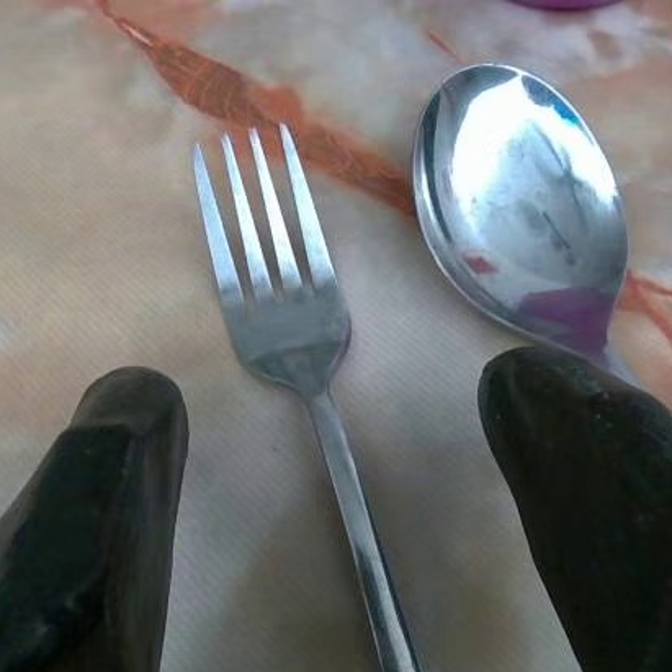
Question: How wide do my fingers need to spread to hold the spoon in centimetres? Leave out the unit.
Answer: 4.0

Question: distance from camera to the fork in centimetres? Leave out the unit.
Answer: 12.5

